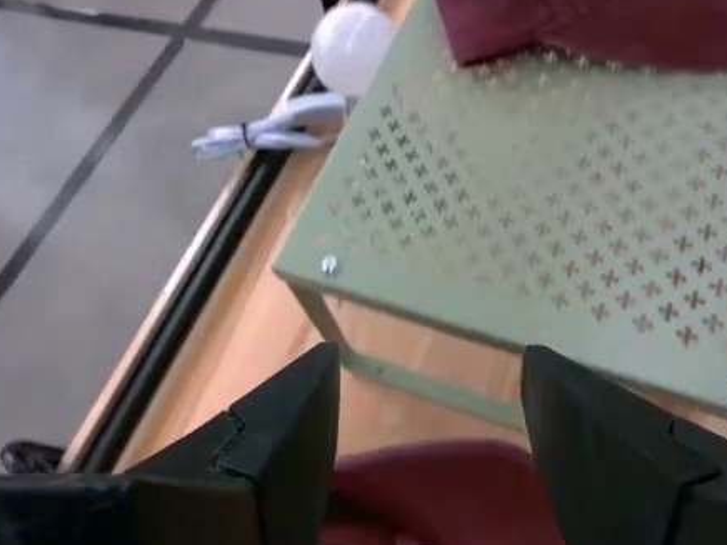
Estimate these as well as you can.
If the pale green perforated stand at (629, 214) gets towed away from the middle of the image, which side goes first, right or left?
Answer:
right
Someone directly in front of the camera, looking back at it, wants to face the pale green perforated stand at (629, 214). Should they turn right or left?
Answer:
left
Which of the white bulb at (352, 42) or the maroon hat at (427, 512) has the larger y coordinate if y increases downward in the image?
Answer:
the maroon hat
